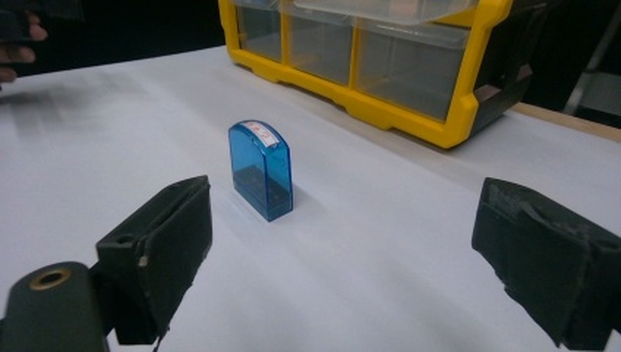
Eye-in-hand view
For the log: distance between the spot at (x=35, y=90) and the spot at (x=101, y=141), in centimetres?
approximately 20.4 centimetres

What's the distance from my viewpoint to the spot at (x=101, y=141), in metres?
approximately 0.308 metres

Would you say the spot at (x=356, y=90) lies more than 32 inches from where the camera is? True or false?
false

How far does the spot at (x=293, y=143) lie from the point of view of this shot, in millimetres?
approximately 311 millimetres

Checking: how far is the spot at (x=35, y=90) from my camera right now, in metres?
approximately 0.413 metres

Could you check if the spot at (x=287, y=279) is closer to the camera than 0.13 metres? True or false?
false

